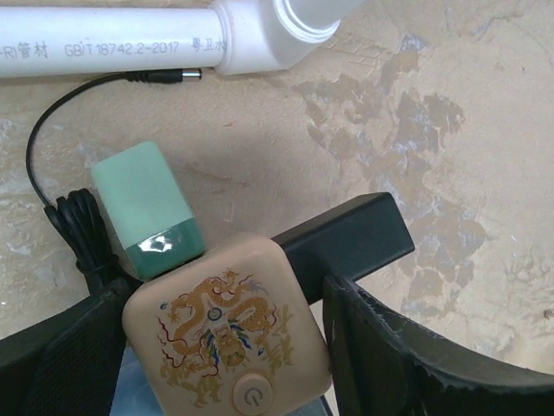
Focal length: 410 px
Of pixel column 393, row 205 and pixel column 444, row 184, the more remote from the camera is pixel column 444, row 184.
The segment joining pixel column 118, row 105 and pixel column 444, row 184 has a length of 8.2 inches.
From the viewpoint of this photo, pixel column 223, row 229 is 8.2 inches away.
